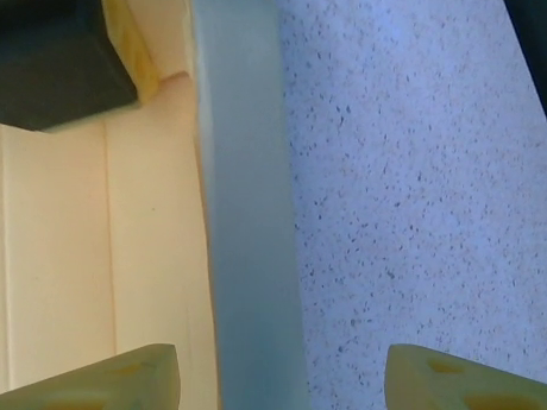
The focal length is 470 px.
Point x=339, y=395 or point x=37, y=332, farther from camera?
point x=339, y=395
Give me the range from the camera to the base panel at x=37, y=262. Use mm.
175
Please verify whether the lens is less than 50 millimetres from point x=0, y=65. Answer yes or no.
no
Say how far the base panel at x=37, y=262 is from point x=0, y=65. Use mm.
94
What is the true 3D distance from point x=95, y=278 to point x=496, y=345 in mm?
317
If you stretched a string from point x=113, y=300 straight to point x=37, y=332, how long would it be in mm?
29
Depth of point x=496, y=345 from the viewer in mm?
367
